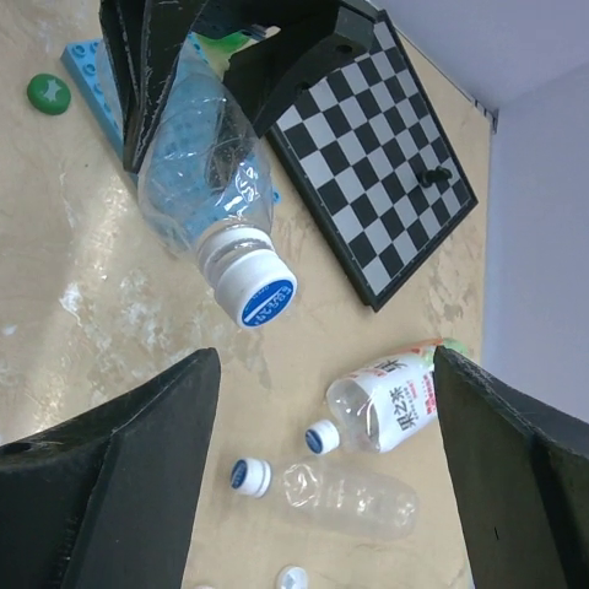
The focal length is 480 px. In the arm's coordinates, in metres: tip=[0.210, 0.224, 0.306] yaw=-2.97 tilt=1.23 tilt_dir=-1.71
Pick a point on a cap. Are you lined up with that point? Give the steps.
Cap: pixel (322, 436)
Going straight down, the gripper lands at: (73, 392)
Offset right in the image: about 0.205 m
Offset up in the image: about -0.035 m
Image right, in the arm's axes = (cos(yaw), sin(yaw)) = (cos(-2.97), sin(-2.97)) = (-0.985, -0.171)
Image up, in the arm's axes = (-sin(yaw), cos(yaw)) = (0.171, -0.985)
Move = offset right * image right + offset up * image up = 0.205 * (-0.985, -0.171) + (-0.035) * (0.171, -0.985) = (-0.208, -0.001) m
Target = tip + move = (0.210, 0.224) + (-0.208, -0.001) = (0.002, 0.223) m
Distance to move = sqrt((-0.208)^2 + (-0.001)^2) = 0.208 m
Lined up (within 0.02 m)? 0.208 >= 0.02, so no
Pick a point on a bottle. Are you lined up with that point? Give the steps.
Bottle: pixel (357, 502)
Going straight down, the gripper lands at: (73, 392)
Offset right in the image: about 0.243 m
Offset up in the image: about -0.096 m
Image right, in the arm's axes = (cos(yaw), sin(yaw)) = (cos(-2.97), sin(-2.97)) = (-0.985, -0.171)
Image up, in the arm's axes = (-sin(yaw), cos(yaw)) = (0.171, -0.985)
Move = offset right * image right + offset up * image up = 0.243 * (-0.985, -0.171) + (-0.096) * (0.171, -0.985) = (-0.256, 0.053) m
Target = tip + move = (0.210, 0.224) + (-0.256, 0.053) = (-0.046, 0.277) m
Distance to move = sqrt((-0.256)^2 + 0.053^2) = 0.261 m
Lined up (within 0.02 m)? 0.261 >= 0.02, so no
